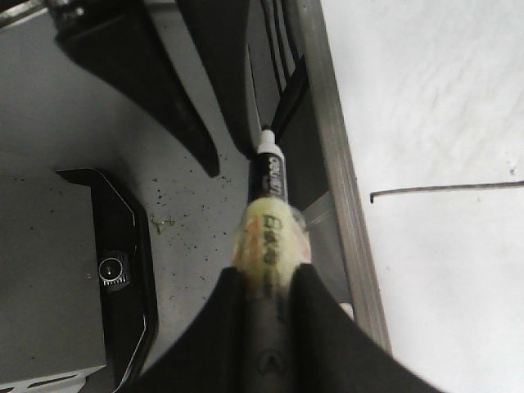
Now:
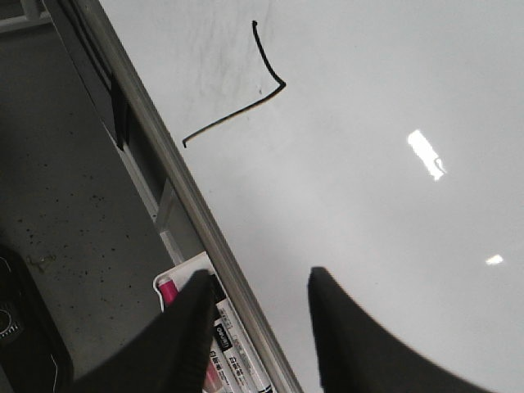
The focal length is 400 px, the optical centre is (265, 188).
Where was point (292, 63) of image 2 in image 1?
out of view
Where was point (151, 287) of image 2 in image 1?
hidden
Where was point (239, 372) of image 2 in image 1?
out of view
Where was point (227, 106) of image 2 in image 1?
[450, 173]
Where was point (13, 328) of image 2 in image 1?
[121, 280]
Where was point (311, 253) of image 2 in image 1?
out of view
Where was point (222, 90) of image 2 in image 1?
[450, 151]
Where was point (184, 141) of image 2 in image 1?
[373, 195]
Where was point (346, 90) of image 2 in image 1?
out of view
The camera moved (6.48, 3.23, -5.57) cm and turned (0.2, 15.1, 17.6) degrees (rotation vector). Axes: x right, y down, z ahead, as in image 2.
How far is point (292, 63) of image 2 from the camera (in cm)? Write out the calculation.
In image 1: out of view, so can't triangulate
Depth ≈ 27.6 cm
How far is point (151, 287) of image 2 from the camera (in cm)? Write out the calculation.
In image 1: hidden, so can't triangulate
Depth ≈ 107.8 cm
